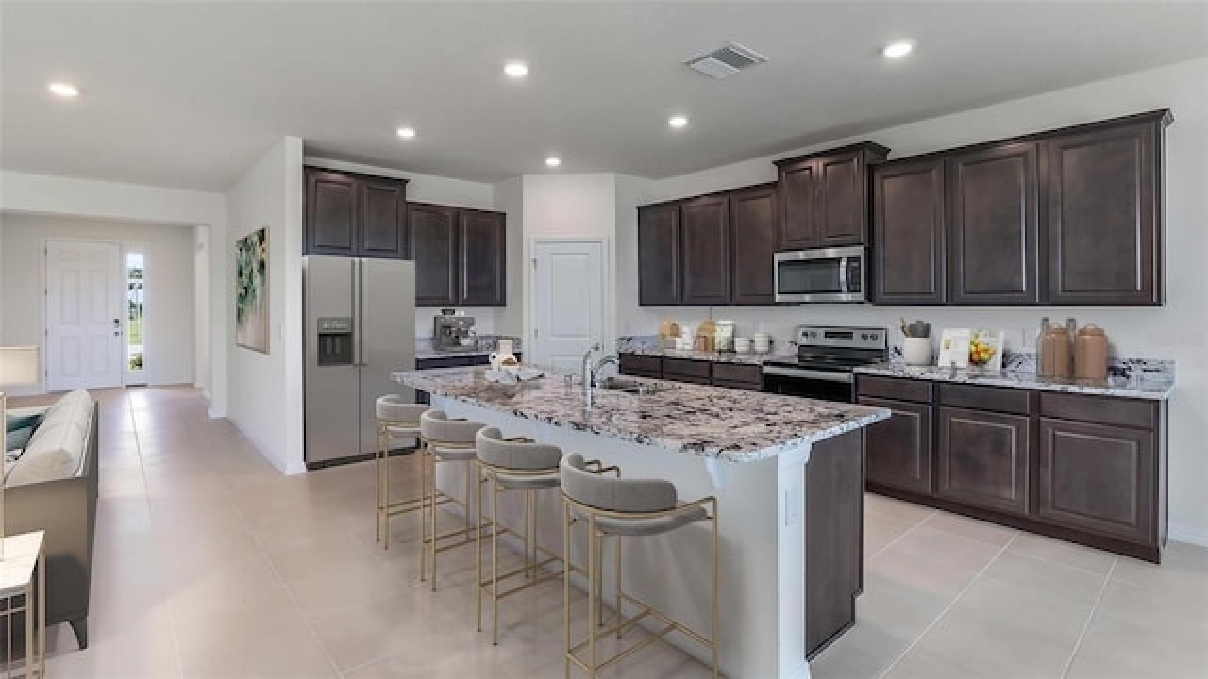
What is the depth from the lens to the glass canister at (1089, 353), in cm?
350.6
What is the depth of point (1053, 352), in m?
3.662
